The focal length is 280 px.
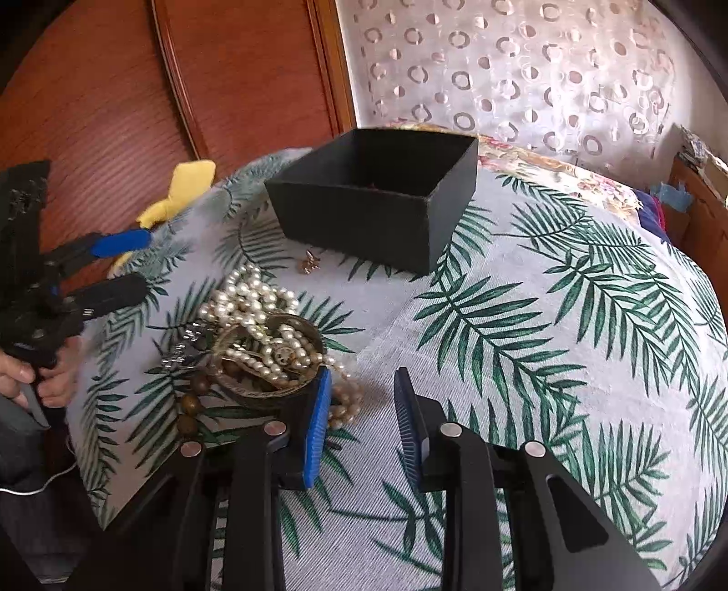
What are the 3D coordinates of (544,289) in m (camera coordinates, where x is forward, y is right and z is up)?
(0.153, 0.117, 0.011)

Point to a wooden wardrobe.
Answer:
(136, 91)

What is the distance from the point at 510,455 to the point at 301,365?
0.321 ft

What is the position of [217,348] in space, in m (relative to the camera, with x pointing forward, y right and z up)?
(0.130, -0.075, -0.022)

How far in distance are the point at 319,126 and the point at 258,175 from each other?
3.236 ft

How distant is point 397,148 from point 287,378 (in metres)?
0.22

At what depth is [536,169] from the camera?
2.867 feet

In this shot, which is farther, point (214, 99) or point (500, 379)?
point (214, 99)

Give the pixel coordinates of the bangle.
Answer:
(272,359)

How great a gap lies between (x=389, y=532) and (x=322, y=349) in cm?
9.0

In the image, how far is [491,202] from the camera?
0.730 feet

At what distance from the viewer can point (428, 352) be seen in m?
0.14

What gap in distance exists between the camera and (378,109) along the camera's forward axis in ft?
6.01

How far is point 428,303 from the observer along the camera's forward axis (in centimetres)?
16.2

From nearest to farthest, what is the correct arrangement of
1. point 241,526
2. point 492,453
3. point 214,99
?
point 241,526
point 492,453
point 214,99

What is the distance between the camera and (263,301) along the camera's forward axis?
0.522ft

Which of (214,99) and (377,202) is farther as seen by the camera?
(214,99)

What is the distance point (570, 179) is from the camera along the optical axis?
2.641ft

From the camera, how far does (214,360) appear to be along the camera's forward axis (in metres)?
0.13
